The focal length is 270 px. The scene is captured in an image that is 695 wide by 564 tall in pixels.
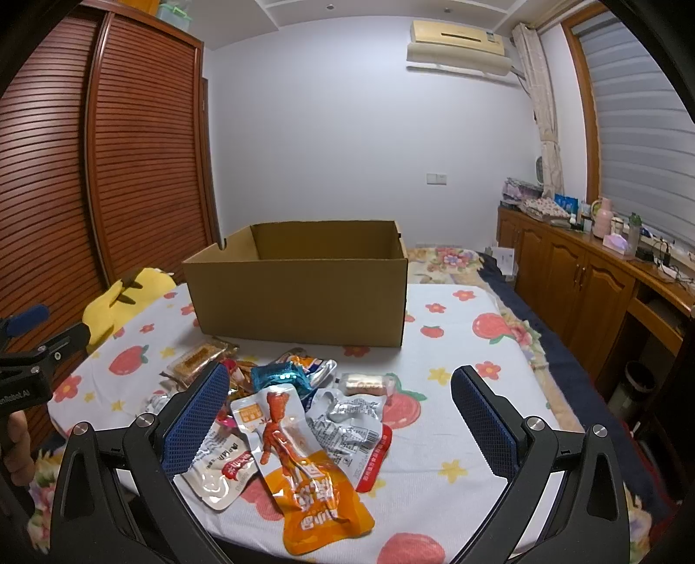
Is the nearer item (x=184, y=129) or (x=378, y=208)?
(x=184, y=129)

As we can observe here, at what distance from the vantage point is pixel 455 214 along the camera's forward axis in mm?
2019

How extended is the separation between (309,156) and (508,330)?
201.1 centimetres

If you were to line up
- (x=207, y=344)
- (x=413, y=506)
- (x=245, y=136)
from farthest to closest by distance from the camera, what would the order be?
(x=245, y=136), (x=207, y=344), (x=413, y=506)

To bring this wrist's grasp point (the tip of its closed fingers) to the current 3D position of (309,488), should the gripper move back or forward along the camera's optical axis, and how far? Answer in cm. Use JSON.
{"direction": "forward", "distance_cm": 3.0}

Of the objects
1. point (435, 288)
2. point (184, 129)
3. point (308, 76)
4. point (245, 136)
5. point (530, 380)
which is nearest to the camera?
point (530, 380)

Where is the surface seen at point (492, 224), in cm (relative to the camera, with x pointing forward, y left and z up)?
(199.8, -131.0, 55.1)

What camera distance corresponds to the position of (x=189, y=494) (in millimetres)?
147

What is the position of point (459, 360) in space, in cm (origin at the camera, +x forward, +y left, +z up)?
(29.7, -14.6, -8.9)

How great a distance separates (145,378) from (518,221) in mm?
2151

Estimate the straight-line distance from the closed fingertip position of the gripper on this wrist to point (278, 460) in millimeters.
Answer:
135

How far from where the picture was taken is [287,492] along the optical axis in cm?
15.8

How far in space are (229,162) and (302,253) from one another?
199.6 centimetres

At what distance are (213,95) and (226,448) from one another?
2.603 m

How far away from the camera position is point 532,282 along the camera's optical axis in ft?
4.817

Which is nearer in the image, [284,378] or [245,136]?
[284,378]

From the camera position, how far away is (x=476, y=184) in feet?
6.156

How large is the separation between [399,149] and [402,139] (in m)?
0.091

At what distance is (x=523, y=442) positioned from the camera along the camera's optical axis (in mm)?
53

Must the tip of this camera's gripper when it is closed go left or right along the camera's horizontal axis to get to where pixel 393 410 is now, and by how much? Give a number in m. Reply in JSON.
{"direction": "right", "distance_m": 0.052}

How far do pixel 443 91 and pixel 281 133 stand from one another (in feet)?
4.436

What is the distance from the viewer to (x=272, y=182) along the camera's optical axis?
2.056 metres

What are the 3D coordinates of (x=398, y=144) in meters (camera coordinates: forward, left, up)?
(1.830, -0.451, 1.110)

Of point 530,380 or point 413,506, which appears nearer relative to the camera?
point 413,506

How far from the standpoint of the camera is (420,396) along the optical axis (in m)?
0.254

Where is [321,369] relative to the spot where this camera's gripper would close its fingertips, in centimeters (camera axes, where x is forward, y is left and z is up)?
(15.7, 2.2, -5.4)

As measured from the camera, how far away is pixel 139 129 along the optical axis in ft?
2.226
